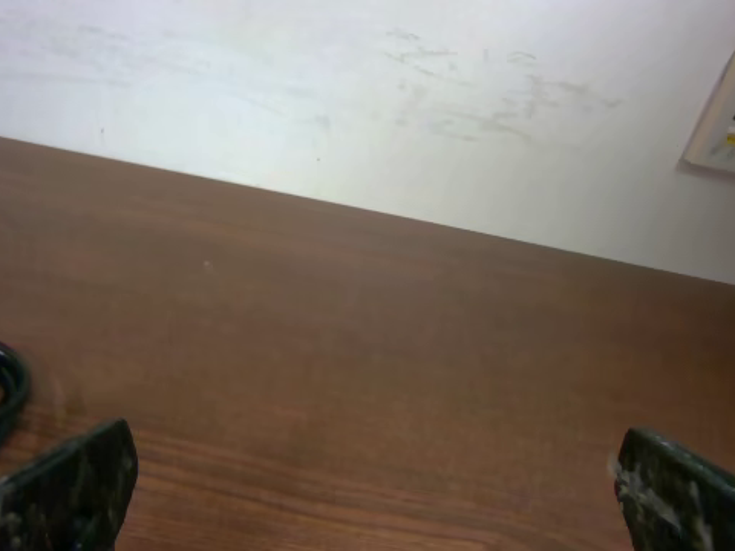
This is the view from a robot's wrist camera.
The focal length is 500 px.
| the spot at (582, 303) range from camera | 20.8 in |
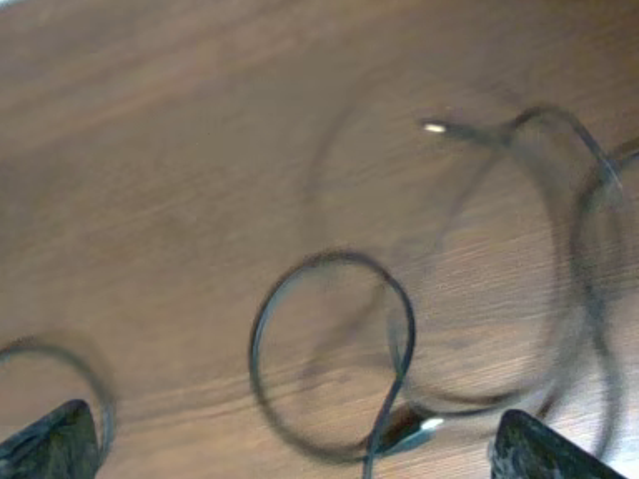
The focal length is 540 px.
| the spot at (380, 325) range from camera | 16.9 in |
